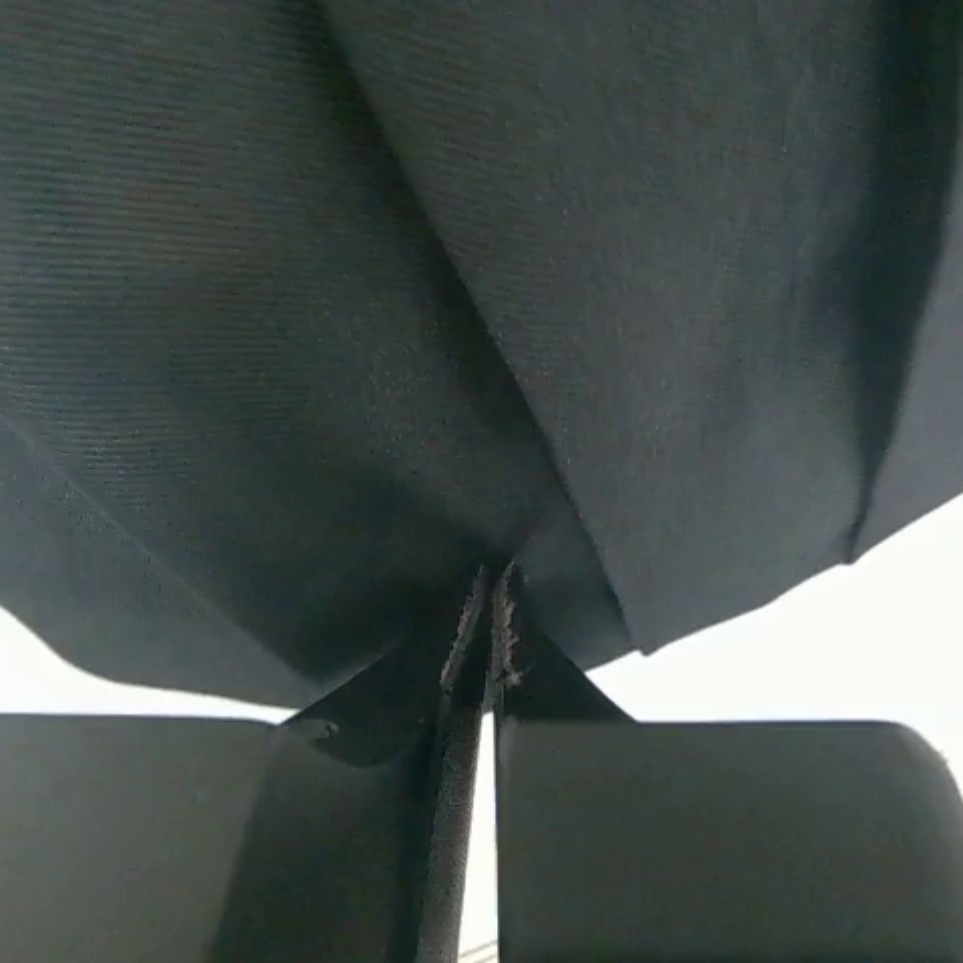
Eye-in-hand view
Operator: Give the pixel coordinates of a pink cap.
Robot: I don't see any pink cap in this image.
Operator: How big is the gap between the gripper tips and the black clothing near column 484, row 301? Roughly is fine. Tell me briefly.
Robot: 62 mm, roughly.
